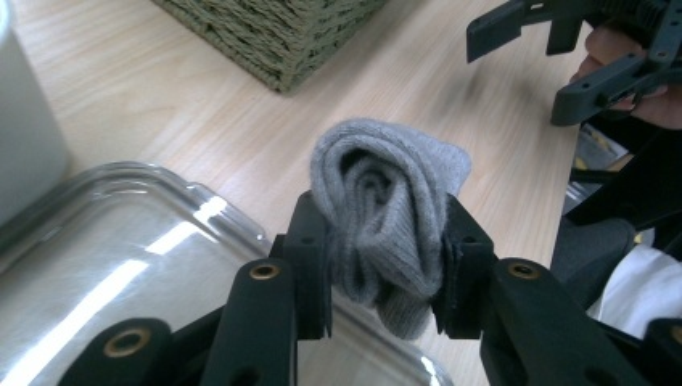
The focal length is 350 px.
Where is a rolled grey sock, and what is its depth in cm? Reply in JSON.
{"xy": [386, 217], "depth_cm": 8.2}
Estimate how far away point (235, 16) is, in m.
0.18
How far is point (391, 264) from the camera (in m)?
0.08
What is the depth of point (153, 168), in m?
0.17
